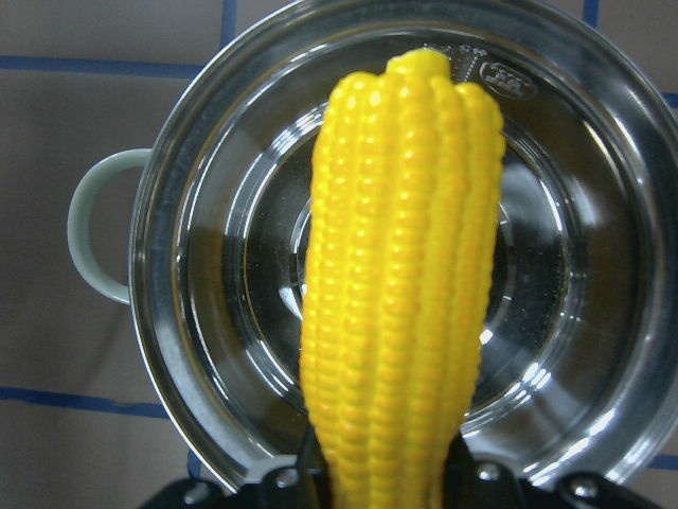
Camera-to-spot at (238, 130) range in mm? No need to be exact.
228 millimetres
The spot at (129, 467) and the spot at (626, 402): which is further from the camera?
the spot at (129, 467)
What's the z-distance of the spot at (400, 200) from the camera in mm? No need to be exact.
120 millimetres
The spot at (493, 449) and the spot at (14, 295): which is further from the camera?
the spot at (14, 295)
